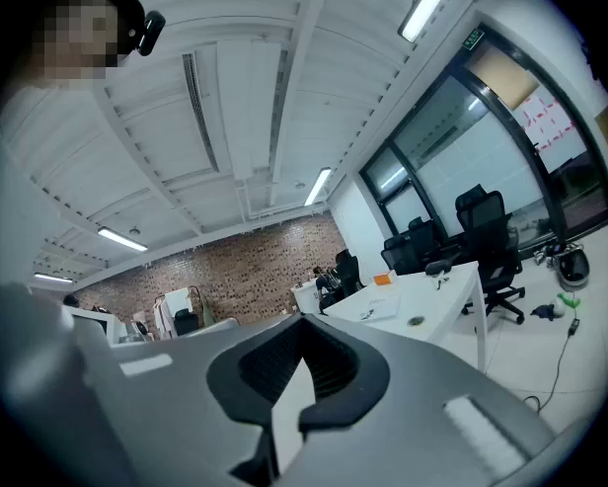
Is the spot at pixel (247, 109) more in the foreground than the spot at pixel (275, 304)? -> yes
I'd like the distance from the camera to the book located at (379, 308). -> 0.64 m
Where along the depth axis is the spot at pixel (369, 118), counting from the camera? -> 1.88 m
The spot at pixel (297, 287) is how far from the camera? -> 3.28 m
